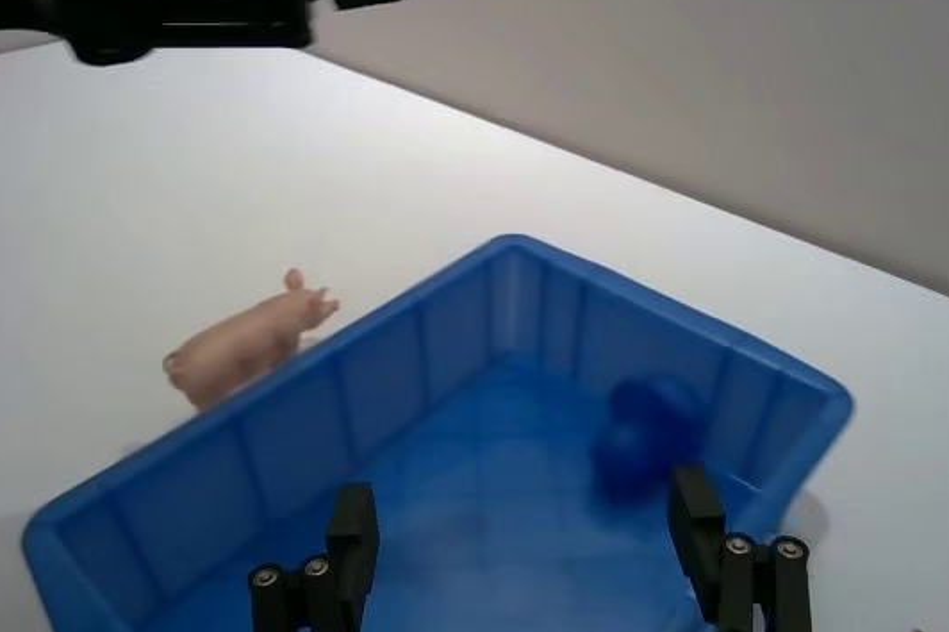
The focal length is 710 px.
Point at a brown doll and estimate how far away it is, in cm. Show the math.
Pixel: (252, 343)
Endpoints: (180, 389), (325, 289)
Apparent size = √((325 − 180)² + (389 − 289)²) = 176 px
Physical size ≈ 8.4 cm
Depth = focal length × physical size / apparent size = 710 × 8.4 / 176 = 33.9 cm
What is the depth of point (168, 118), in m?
0.621
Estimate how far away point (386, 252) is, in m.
0.469
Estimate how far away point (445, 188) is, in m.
0.531
